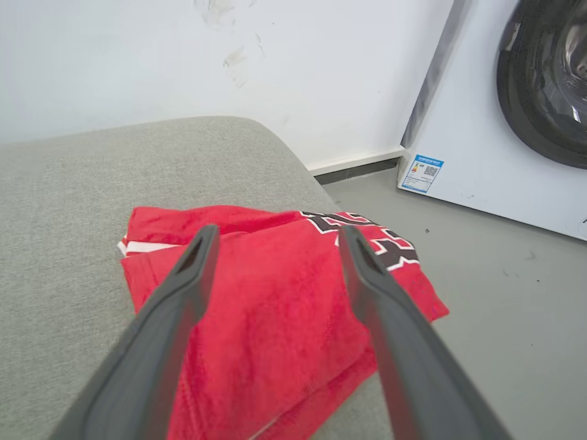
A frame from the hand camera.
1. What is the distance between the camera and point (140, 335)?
0.065 m
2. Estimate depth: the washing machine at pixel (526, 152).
0.760 m
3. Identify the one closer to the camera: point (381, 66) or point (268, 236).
point (268, 236)
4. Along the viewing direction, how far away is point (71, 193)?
0.259 m
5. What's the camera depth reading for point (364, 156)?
0.906 m
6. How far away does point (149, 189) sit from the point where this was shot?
0.278 m
